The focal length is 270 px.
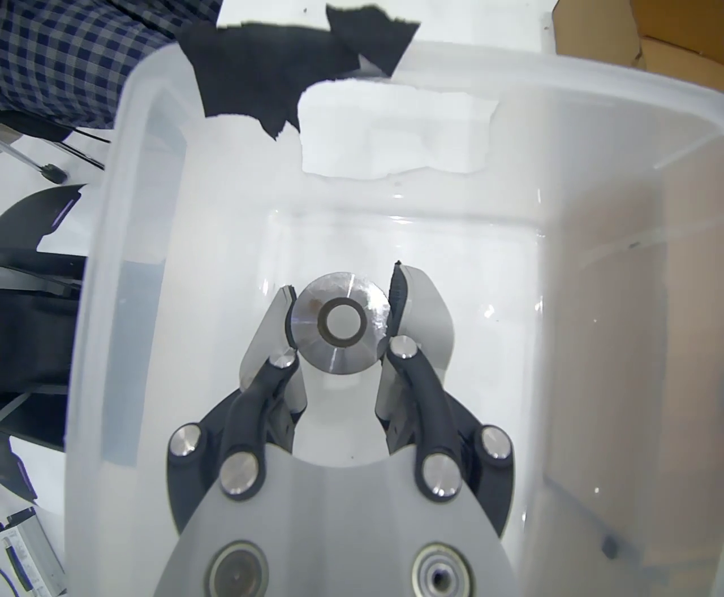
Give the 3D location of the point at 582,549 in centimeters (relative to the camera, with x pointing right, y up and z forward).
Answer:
(10.7, -11.8, 10.7)

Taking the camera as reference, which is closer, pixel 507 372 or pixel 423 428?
pixel 423 428

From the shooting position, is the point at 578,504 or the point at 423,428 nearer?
the point at 423,428

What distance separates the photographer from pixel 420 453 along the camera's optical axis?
0.200 ft

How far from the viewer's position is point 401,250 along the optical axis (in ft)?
0.543

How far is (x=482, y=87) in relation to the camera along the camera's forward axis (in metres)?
0.075

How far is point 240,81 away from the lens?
0.083 metres

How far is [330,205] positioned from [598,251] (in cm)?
14.3

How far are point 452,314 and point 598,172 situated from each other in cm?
9.5

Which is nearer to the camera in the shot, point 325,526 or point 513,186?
point 325,526

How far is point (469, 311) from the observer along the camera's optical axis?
0.159 metres

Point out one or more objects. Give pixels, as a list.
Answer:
- metal ring [339, 323]

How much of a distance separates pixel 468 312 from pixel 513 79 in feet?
0.384

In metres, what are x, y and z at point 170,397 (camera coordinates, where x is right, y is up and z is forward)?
(-0.109, -0.066, 0.163)

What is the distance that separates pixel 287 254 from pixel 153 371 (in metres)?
0.109

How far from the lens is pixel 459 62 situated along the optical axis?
71mm

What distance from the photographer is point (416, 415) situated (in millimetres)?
73

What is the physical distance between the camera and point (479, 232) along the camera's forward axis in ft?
0.534
